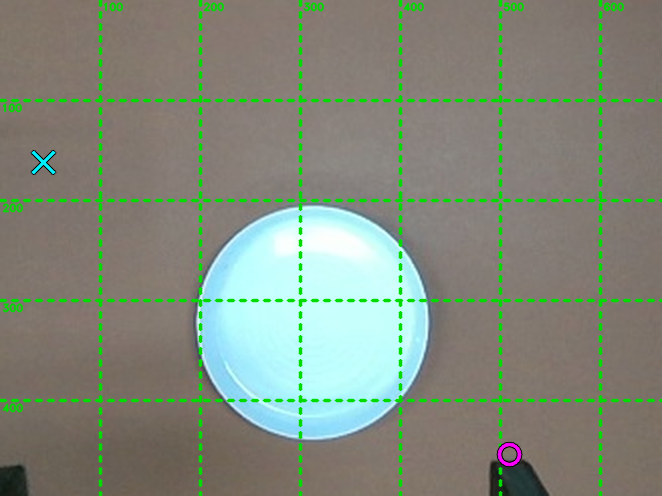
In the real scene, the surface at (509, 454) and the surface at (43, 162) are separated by 0.45m, point to point.
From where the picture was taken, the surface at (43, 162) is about 0.63m away.
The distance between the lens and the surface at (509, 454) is 0.65m.
